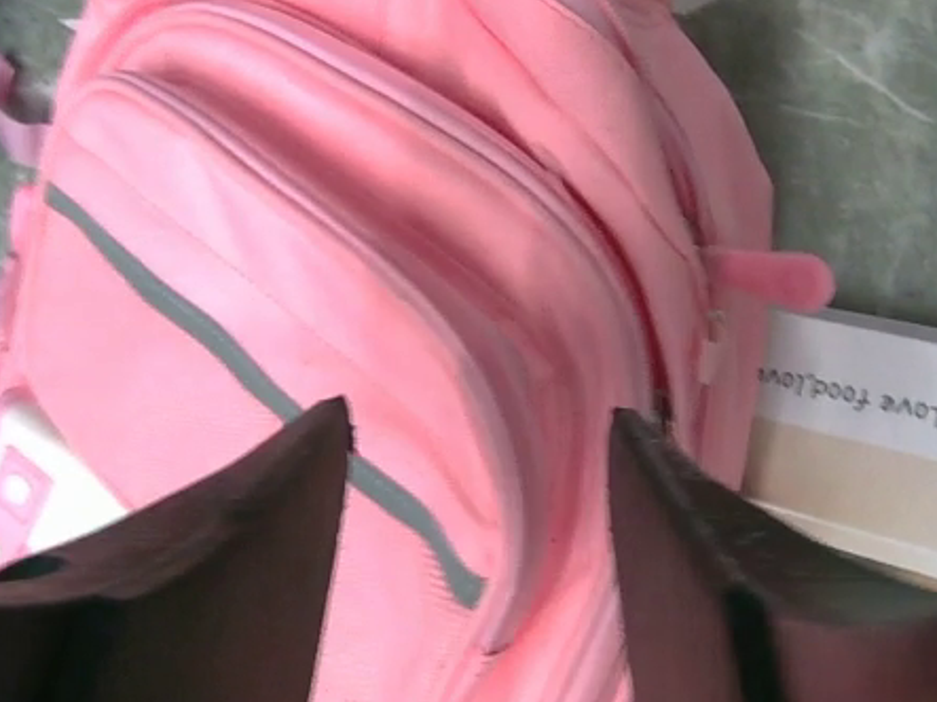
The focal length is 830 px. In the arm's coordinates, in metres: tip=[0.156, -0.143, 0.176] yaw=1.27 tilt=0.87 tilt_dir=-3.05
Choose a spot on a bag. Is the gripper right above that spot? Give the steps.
Bag: pixel (409, 157)
Where the gripper would land: (580, 381)
Offset right in the image ≈ -0.046 m
Offset up in the image ≈ 0.055 m
Image right, in the arm's axes = (cos(yaw), sin(yaw)) = (cos(1.27), sin(1.27)) = (0.296, 0.955)
Image up, in the arm's axes = (-sin(yaw), cos(yaw)) = (-0.955, 0.296)
Move = offset right × image right + offset up × image up = -0.046 × (0.296, 0.955) + 0.055 × (-0.955, 0.296) = (-0.066, -0.028) m
New position = tip + move = (0.156, -0.143) + (-0.066, -0.028) = (0.090, -0.171) m
Length of the move = √((-0.066)² + (-0.028)²) = 0.072 m
Lined up (within 0.02 m)? 0.072 ≥ 0.02, so no
